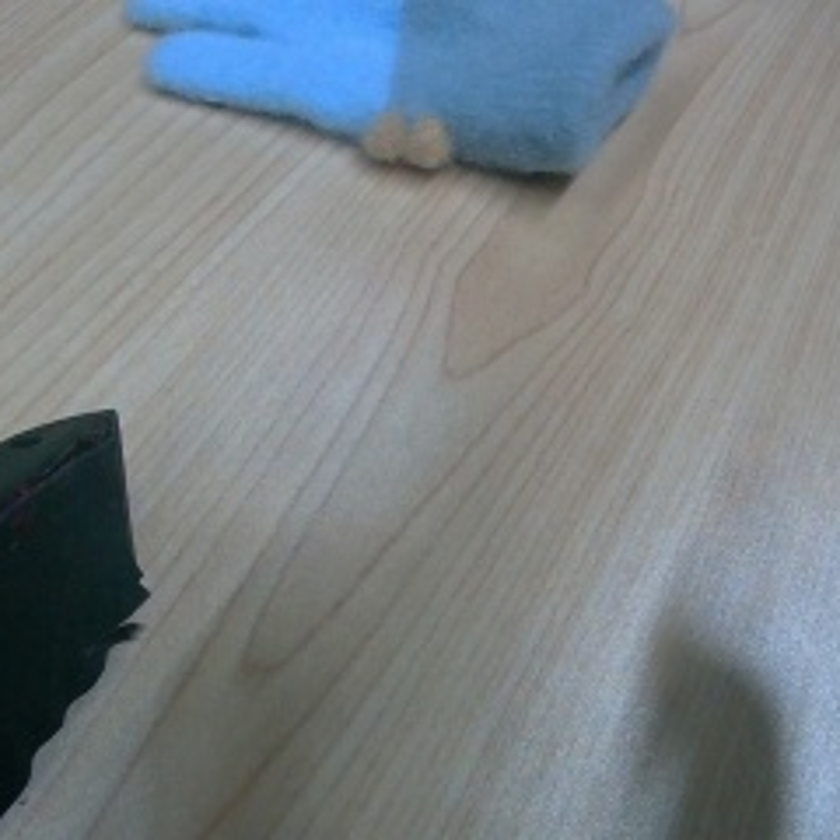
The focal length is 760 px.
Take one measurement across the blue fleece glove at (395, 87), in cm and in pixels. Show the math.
True span ≈ 11.3 cm
Edges: (155, 87), (645, 87)
Apparent span = 645 - 155 = 490 px
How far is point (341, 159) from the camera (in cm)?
16.4
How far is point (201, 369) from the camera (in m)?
0.132
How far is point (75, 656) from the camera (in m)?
0.074
